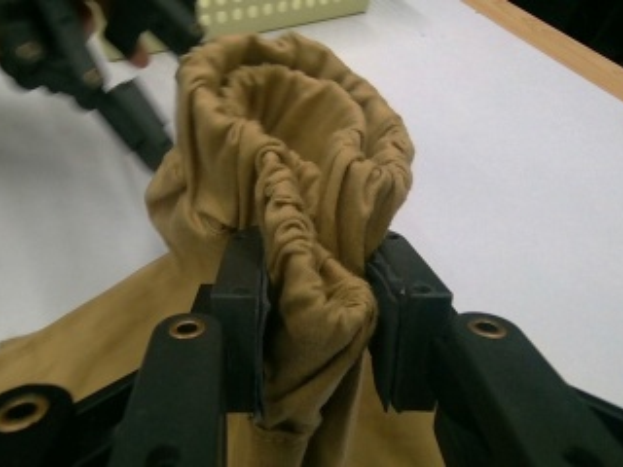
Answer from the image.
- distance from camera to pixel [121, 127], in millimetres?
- Roughly 192 mm from the viewpoint.
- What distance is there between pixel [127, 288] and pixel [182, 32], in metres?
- Roughly 0.125 m in a straight line.
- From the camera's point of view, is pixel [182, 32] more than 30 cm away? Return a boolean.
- false
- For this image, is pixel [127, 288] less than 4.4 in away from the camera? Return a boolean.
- false
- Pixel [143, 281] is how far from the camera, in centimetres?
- It's about 20.9 cm away.
